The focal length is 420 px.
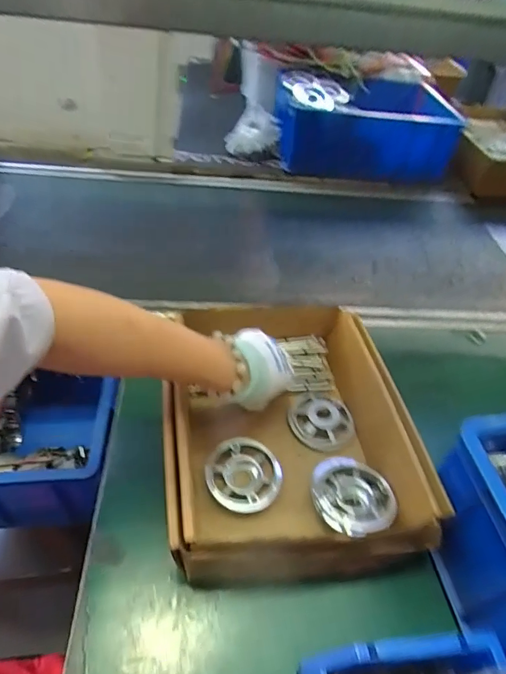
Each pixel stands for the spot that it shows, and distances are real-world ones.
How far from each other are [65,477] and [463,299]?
0.733m

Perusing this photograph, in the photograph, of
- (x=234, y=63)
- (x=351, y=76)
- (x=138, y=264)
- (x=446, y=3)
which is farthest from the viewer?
(x=234, y=63)

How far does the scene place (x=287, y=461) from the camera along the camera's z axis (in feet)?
1.650

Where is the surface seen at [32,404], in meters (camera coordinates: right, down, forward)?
(-0.439, 0.134, 0.845)

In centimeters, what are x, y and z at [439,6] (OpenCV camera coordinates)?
(20.4, -36.2, 46.5)

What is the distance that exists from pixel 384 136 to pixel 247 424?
0.834 meters

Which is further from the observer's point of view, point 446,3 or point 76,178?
point 76,178

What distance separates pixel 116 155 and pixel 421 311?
7.702 ft

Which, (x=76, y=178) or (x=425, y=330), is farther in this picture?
(x=76, y=178)

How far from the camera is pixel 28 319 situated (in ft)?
0.958

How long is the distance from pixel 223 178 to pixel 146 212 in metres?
0.222

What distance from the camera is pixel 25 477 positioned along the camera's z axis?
55.8cm

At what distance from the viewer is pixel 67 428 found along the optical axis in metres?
0.805

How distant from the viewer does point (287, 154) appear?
1033mm

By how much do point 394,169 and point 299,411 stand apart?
0.770 m

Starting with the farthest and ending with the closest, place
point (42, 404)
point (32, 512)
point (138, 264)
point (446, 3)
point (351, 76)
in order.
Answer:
point (351, 76) > point (42, 404) > point (138, 264) > point (32, 512) > point (446, 3)

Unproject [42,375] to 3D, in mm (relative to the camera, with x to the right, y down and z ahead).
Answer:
(-435, 80, 877)

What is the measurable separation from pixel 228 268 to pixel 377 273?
282mm

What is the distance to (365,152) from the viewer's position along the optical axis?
3.380ft

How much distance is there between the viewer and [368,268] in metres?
0.807

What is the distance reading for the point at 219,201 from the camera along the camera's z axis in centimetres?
93.6

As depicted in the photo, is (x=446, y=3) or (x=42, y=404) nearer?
(x=446, y=3)

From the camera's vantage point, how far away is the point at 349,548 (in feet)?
1.252
